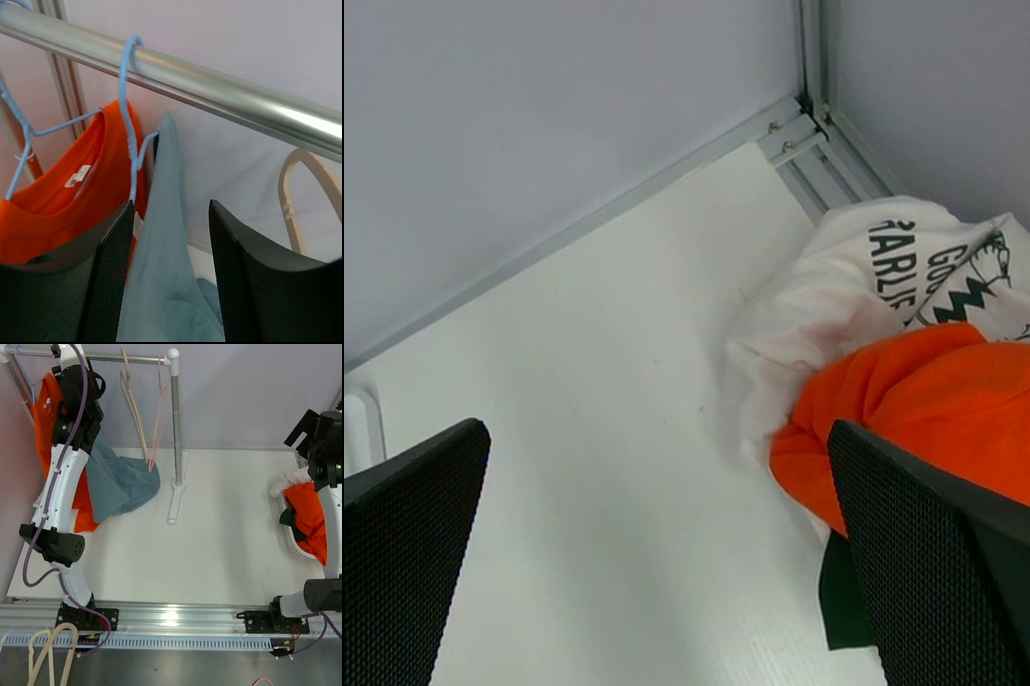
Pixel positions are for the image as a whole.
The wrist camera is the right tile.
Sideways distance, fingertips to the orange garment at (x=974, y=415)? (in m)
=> Right by 0.167 m
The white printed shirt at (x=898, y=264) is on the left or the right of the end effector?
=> Right
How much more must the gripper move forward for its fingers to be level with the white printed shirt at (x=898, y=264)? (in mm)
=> 232 mm
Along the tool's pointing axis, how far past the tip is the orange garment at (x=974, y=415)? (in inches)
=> 3.6 in
